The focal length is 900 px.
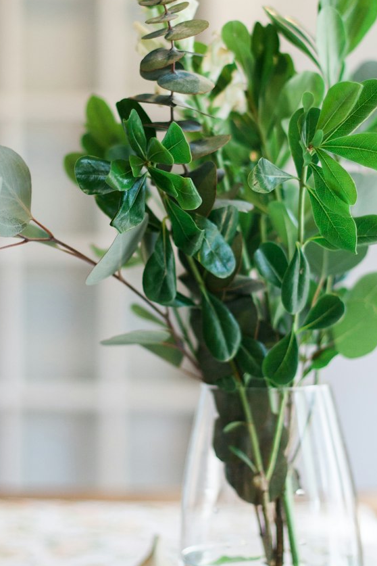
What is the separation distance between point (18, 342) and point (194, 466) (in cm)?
173

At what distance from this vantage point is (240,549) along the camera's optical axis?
55 cm

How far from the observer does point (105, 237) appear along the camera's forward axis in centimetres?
221

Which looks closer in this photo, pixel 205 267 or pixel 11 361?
pixel 205 267

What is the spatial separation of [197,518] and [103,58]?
1813mm

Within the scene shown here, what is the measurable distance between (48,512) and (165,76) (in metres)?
0.72

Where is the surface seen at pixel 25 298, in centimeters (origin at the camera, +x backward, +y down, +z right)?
(-229, 4, -41)

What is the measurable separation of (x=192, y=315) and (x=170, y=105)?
0.47ft

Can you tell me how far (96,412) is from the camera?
223 cm

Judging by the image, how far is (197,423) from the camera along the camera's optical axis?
57cm

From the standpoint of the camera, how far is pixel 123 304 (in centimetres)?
224

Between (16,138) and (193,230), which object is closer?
(193,230)

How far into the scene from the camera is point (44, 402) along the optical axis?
2231mm

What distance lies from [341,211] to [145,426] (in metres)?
1.86

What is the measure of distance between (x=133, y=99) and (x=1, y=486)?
1.90 meters

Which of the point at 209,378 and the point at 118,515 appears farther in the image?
the point at 118,515

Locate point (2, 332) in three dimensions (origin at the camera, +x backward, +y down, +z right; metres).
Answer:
(-2.24, 0.12, -0.46)

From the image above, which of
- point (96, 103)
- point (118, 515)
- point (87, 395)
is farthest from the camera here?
point (87, 395)

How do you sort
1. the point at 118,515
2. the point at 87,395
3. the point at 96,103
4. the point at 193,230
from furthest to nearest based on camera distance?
1. the point at 87,395
2. the point at 118,515
3. the point at 96,103
4. the point at 193,230

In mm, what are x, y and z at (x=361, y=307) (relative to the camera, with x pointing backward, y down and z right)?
(-556, 15, 107)

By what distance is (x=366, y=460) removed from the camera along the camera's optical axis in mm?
2273

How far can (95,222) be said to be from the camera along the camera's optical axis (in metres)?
2.27

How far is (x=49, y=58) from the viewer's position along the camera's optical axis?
2.28 m
